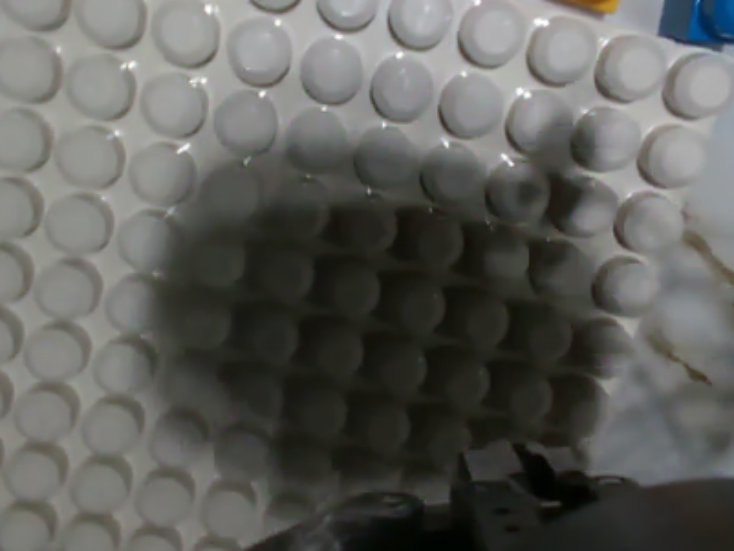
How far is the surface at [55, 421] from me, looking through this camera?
397 mm.
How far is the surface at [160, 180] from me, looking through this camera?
368 mm.
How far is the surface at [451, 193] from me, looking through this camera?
378 mm.
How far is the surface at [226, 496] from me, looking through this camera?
408 mm.
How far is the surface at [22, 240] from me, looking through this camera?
383 mm.
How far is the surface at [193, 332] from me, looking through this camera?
390 mm.
